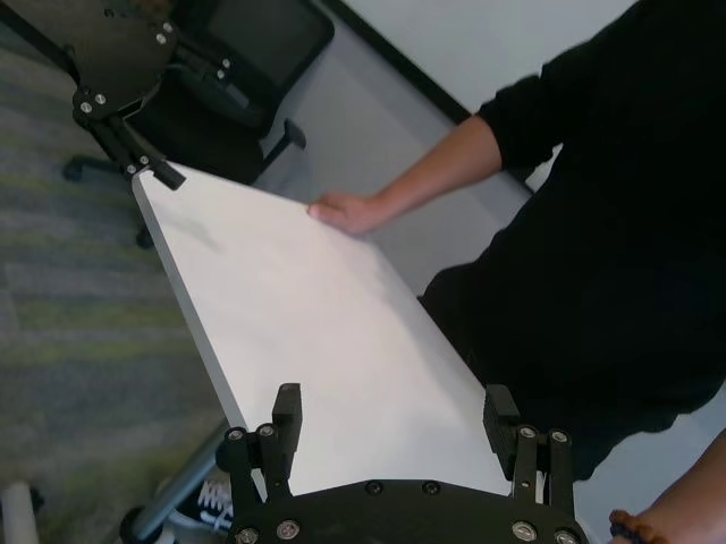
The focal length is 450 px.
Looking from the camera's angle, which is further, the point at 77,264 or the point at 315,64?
the point at 315,64

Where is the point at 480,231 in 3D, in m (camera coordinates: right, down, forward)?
(0.366, -0.133, 1.396)

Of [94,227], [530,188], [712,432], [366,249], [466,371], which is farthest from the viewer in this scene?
[94,227]

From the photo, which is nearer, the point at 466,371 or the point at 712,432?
the point at 466,371

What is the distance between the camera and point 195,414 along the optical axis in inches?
48.30

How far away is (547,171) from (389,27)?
84.0 cm

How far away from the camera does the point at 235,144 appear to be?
1682mm

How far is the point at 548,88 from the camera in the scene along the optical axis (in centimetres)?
63.6

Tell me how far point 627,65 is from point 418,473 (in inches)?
20.39

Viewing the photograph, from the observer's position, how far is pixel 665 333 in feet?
1.697

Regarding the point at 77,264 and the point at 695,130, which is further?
the point at 77,264

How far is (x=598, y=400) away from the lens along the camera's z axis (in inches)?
23.30

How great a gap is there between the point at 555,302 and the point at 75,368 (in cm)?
110.8

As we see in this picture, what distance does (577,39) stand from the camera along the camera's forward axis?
49.63 inches

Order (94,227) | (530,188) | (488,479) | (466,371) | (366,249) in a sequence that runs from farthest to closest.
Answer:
(94,227)
(530,188)
(366,249)
(466,371)
(488,479)

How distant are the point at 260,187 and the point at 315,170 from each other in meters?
0.326

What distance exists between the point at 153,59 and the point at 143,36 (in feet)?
0.046

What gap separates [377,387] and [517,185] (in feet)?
3.530

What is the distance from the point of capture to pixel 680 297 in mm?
496

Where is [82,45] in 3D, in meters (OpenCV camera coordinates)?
(-0.167, -0.136, 0.263)

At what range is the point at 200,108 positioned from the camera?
169.9cm

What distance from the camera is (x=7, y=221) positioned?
1.281 meters

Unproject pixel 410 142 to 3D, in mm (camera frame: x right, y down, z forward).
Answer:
(164, -461, 1556)
